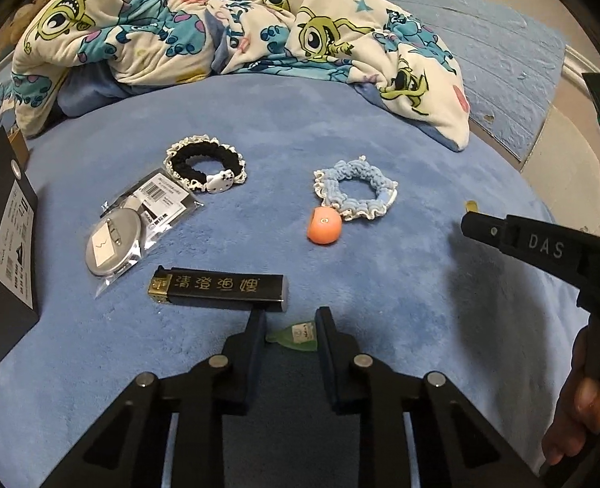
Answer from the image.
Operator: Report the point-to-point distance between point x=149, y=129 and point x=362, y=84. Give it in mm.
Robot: 373 millimetres
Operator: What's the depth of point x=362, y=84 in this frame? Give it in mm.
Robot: 382 millimetres
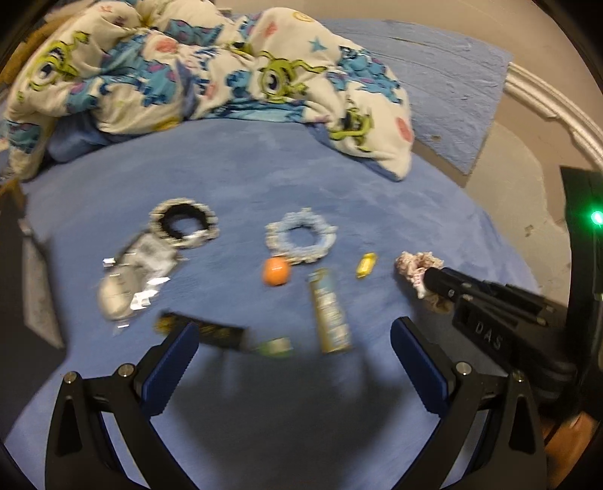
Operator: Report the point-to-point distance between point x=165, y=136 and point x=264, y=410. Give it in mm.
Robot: 545 millimetres
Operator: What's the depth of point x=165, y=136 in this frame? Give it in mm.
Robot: 420 millimetres
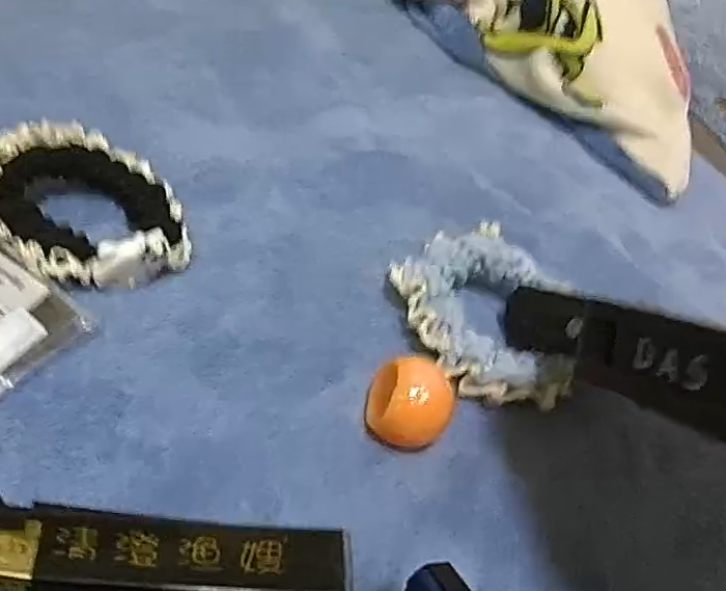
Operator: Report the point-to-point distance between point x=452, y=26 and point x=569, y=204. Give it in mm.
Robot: 187 millimetres
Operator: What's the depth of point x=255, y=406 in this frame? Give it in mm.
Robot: 163 millimetres
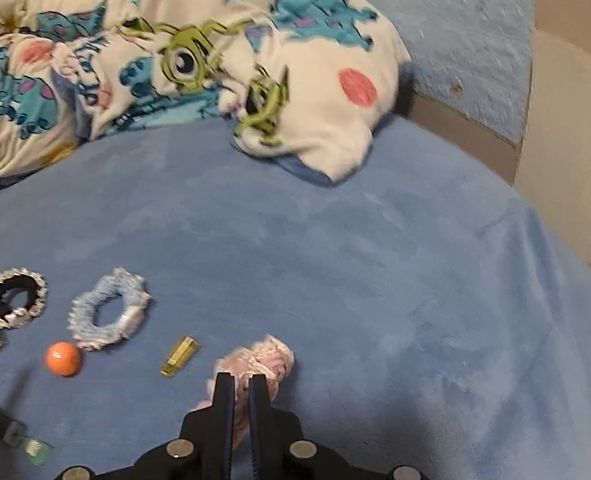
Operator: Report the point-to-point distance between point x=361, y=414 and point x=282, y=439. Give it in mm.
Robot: 95 millimetres
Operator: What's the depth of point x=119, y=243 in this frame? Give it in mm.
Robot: 283 millimetres
